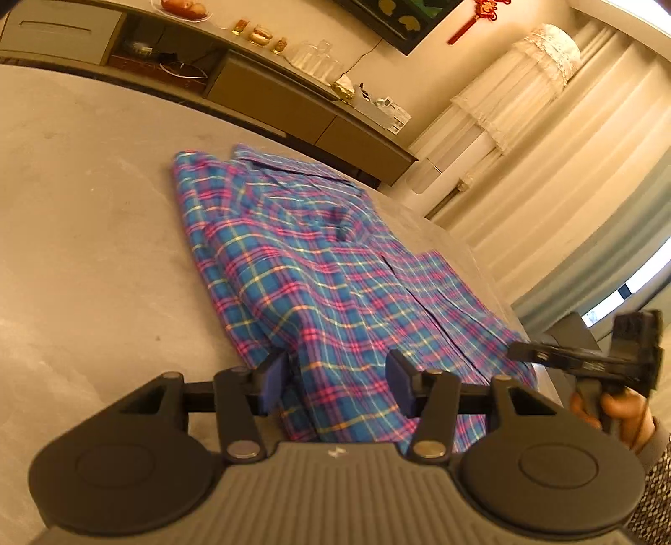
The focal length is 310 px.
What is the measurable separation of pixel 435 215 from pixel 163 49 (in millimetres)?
1917

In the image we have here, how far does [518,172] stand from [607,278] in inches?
34.10

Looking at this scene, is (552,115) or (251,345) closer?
(251,345)

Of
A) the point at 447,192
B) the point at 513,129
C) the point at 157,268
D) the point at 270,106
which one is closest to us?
the point at 157,268

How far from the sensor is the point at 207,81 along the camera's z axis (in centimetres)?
105.0

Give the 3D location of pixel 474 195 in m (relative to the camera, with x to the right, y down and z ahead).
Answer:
(0.903, -0.610, 1.900)

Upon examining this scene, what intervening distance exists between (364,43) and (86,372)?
1.88 metres

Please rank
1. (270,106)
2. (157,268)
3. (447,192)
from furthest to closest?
(447,192)
(270,106)
(157,268)

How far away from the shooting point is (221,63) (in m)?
0.98

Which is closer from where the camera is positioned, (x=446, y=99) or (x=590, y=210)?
(x=590, y=210)

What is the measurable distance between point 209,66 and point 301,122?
0.52 m

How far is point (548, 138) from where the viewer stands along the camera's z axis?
150.7 cm

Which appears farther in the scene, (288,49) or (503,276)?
(503,276)

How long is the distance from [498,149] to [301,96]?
1265mm

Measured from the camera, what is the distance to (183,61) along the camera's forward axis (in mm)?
1000

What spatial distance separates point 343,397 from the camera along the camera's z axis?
0.489 feet

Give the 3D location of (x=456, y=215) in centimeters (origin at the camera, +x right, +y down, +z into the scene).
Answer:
(80.4, -48.5, 199.6)

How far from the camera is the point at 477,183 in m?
1.87

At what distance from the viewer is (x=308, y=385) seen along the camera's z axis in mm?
147

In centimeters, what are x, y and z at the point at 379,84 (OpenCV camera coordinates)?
(24.6, -121.2, 159.6)

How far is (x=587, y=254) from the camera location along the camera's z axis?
1.36 metres

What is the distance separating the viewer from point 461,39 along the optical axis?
4.605ft
